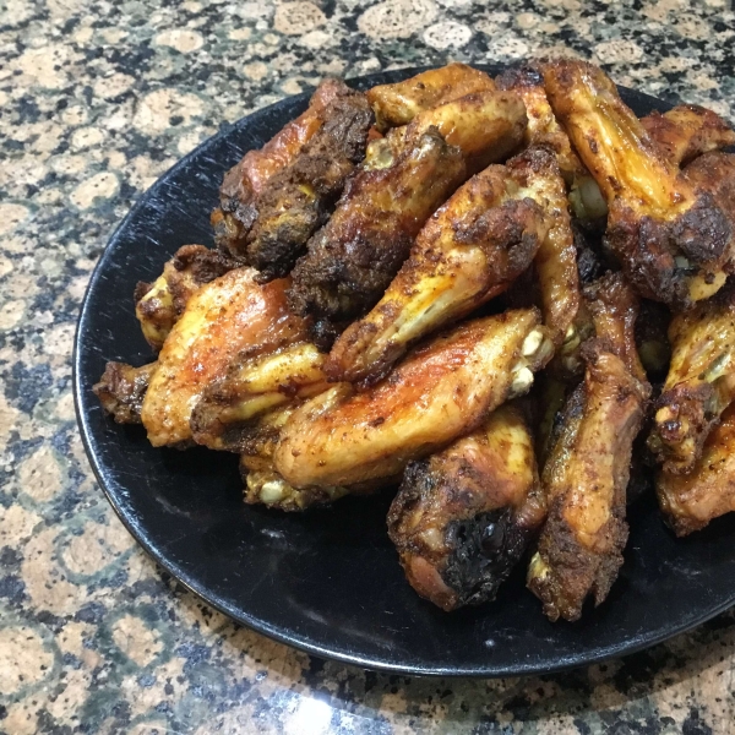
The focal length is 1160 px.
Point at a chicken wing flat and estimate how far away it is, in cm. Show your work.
Position in the image: (592, 462)
Opposite edges: (565, 619), (621, 276)
Span in the image = √((621 - 565)² + (619 - 276)²) = 348 px
Real span ≈ 9.8 cm
Depth = focal length · real span / span in the image = 1160 · 9.8 / 348 = 32.7 cm
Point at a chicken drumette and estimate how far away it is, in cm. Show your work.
Position in the image: (469, 512)
Opposite edges: (428, 598), (518, 407)
Span in the image = √((518 - 428)² + (598 - 407)²) = 211 px
Real span ≈ 5.8 cm
Depth = focal length · real span / span in the image = 1160 · 5.8 / 211 = 31.9 cm
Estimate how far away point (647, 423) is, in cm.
34.2
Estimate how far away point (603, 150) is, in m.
0.353
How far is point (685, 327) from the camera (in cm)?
35.1
